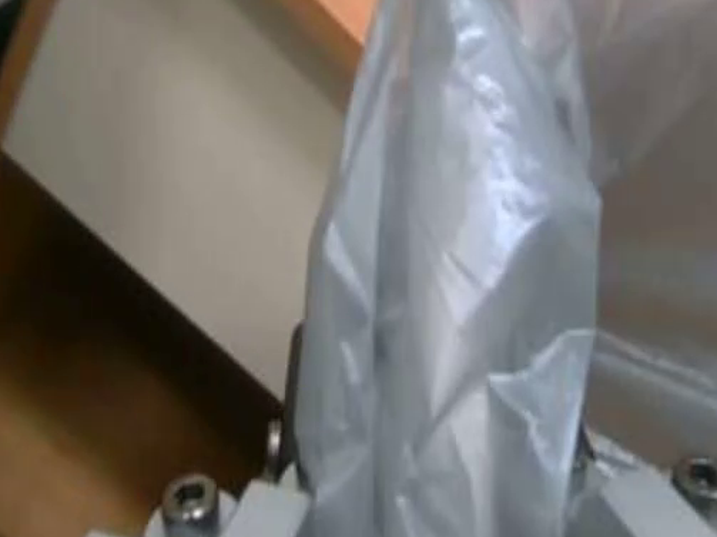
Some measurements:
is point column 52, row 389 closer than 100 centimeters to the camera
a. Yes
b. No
a
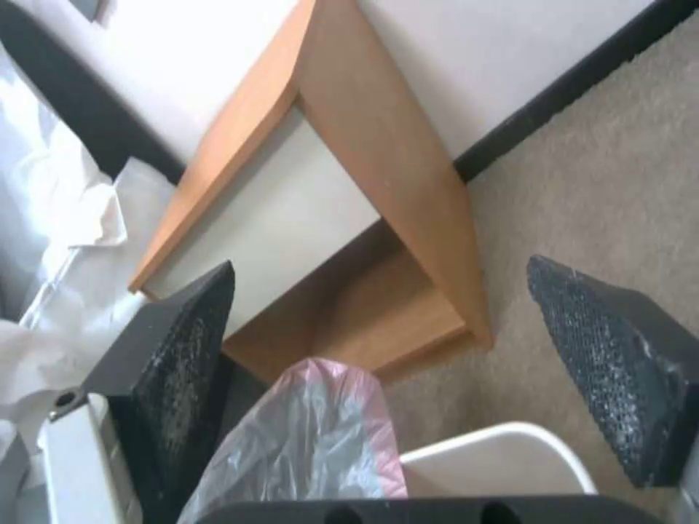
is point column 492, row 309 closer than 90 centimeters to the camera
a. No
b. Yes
b
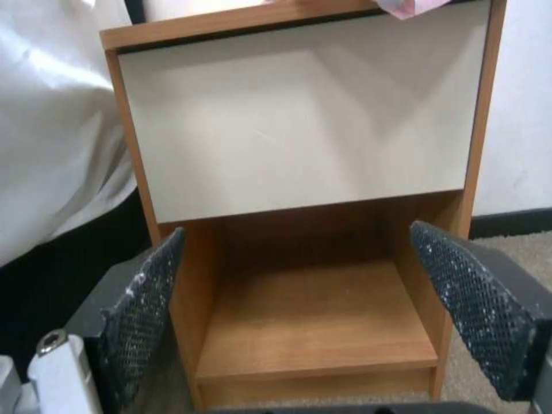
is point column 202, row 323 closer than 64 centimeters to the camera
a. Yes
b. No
a
